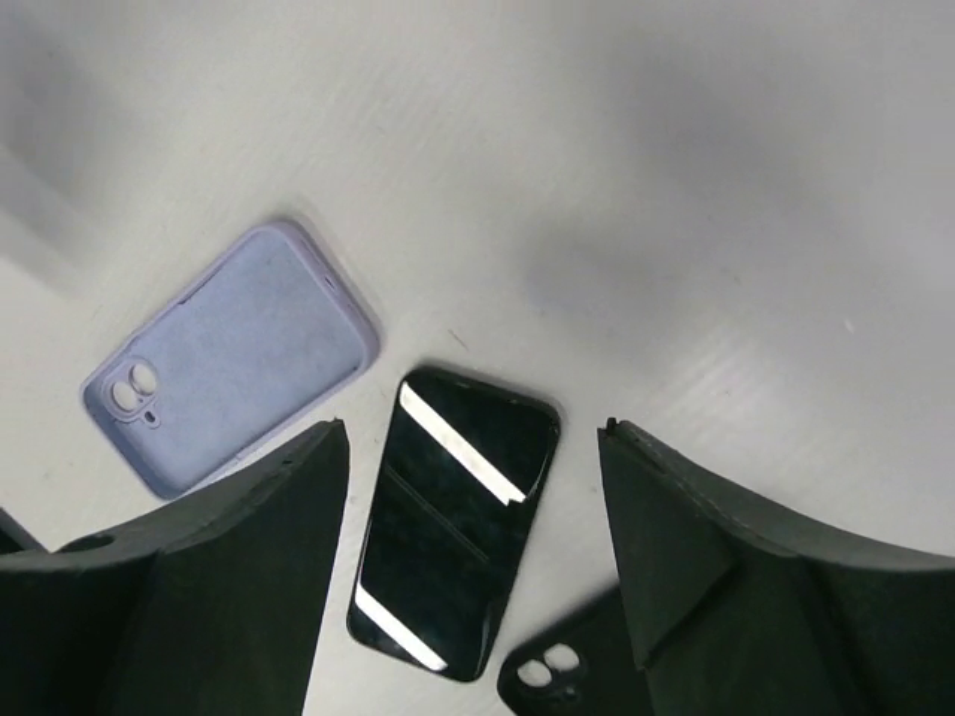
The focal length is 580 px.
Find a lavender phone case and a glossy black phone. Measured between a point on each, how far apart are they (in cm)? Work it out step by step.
Lavender phone case: pixel (266, 334), depth ≈ 25.8 cm
Glossy black phone: pixel (469, 446), depth ≈ 24.6 cm
Gap across the image ≈ 10.3 cm
Depth gap = 25.8 - 24.6 = 1.2 cm
Distance = sqrt(gap across the image^2 + depth gap^2) = sqrt(10.3^2 + 1.2^2) = 10.4 cm
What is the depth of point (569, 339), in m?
0.227
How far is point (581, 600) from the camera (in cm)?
25.6
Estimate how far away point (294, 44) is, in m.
0.222
